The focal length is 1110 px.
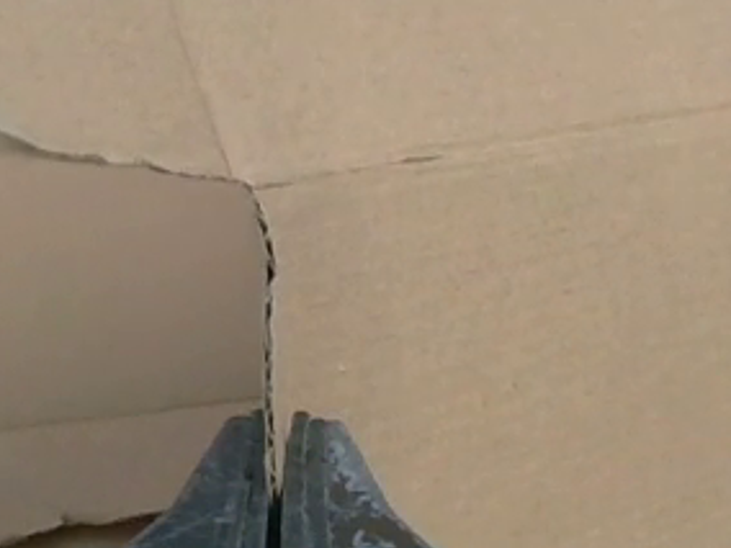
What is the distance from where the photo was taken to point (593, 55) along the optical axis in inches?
8.05

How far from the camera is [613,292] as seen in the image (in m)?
0.204

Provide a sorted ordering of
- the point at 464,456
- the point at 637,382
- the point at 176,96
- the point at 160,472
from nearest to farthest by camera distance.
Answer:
the point at 176,96, the point at 464,456, the point at 637,382, the point at 160,472

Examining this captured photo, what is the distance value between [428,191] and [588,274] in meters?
0.038

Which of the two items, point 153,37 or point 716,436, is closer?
point 153,37

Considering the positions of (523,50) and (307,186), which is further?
(523,50)

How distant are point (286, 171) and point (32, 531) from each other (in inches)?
8.67

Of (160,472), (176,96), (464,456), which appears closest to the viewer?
(176,96)

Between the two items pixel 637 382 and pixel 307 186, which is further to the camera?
pixel 637 382

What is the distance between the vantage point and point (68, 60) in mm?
149

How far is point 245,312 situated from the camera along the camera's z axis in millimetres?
439

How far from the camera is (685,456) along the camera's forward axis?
0.217 metres

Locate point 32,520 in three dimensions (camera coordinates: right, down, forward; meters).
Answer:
(-0.107, 0.079, 0.345)

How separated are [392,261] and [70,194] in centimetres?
31.2

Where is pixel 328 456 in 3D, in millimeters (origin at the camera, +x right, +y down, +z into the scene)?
(-4, 20, 120)

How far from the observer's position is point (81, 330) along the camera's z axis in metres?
0.416

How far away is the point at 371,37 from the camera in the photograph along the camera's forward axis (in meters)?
0.181

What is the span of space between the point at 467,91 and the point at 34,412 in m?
0.253

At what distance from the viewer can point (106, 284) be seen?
434mm

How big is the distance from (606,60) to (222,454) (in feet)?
0.390

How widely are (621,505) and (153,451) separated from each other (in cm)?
20.9

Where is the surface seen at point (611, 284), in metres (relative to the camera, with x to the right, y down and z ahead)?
(0.044, 0.002, 0.204)

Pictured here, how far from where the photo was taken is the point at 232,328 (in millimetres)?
432
